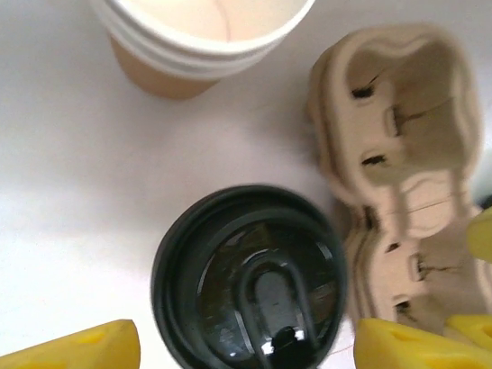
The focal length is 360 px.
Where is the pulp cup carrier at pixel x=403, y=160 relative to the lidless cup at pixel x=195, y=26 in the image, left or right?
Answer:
right
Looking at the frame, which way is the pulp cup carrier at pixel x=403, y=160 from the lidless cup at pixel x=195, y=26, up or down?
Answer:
down
